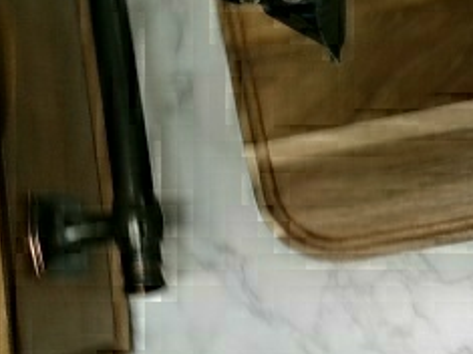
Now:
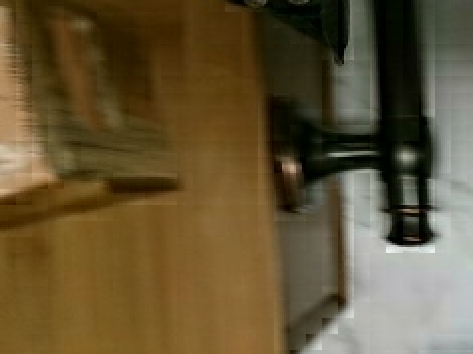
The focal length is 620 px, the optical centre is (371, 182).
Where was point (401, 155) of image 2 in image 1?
[132, 222]
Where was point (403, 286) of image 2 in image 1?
[182, 334]
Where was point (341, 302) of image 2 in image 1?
[117, 352]
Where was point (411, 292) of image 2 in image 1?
[189, 338]
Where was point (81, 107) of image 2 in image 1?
out of view
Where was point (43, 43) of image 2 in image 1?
out of view
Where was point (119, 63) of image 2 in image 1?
out of view
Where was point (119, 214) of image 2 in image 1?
out of view
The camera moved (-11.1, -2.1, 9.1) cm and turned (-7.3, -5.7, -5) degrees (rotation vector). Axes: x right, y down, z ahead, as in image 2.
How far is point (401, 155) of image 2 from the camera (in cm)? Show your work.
Same point in image 1: (132, 222)
Lens distortion: small
With the camera's turn undone = (132, 222) rotated by (7.3, 5.7, 5) degrees = (201, 125)
Parallax in x = 201 − 401 = -200 px
Pixels from centre = 201 − 371 = -170 px
Depth = (focal length × move right − pixels from centre × move ahead) / parallax = (620 × (-11.1) − (-170) × 9.1) / (-200) = (-6882 − (-1547)) / (-200) = -5335 / (-200) = 26.7 cm
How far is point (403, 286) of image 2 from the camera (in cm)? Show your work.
Same point in image 1: (182, 334)
Lens distortion: small
With the camera's turn undone = (182, 334) rotated by (7.3, 5.7, 5) degrees = (242, 236)
Parallax in x = 242 − 403 = -161 px
Pixels from centre = 242 − 371 = -129 px
Depth = (focal length × move right − pixels from centre × move ahead) / parallax = (620 × (-11.1) − (-129) × 9.1) / (-161) = (-6882 − (-1173.9)) / (-161) = -5708.1 / (-161) = 35.5 cm
